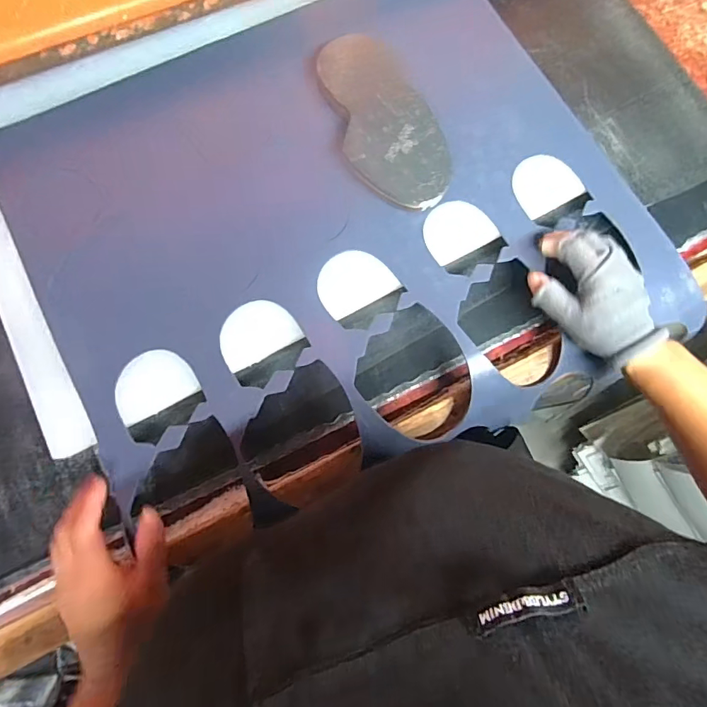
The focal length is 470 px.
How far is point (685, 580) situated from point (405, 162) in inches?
14.80

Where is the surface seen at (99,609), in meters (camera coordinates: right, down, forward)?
(-0.175, 0.173, 0.352)

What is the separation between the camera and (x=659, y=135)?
0.504m

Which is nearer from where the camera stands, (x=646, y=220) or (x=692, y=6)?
(x=646, y=220)

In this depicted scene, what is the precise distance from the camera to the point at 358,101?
0.442 meters

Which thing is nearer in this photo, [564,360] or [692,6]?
[564,360]

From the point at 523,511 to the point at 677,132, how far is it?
51.9 centimetres

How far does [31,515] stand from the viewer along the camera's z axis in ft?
1.446

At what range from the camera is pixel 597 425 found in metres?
1.200

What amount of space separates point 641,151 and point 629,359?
27.1 cm

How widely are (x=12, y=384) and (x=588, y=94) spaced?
667mm

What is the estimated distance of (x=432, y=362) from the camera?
1.526ft

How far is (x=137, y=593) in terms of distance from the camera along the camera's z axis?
365 mm

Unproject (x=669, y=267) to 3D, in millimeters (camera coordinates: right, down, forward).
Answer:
(310, -89, 448)

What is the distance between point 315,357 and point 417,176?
0.645ft

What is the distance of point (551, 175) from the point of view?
470mm

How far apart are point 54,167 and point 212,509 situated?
0.374m

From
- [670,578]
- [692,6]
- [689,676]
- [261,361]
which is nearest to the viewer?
[689,676]

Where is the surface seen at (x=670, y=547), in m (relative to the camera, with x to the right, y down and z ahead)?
(0.126, 0.074, 0.194)

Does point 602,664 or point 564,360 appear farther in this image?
point 564,360

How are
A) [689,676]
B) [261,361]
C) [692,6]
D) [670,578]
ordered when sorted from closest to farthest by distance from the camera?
1. [689,676]
2. [670,578]
3. [261,361]
4. [692,6]

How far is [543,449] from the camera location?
1324 millimetres

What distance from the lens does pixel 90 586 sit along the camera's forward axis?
352 millimetres
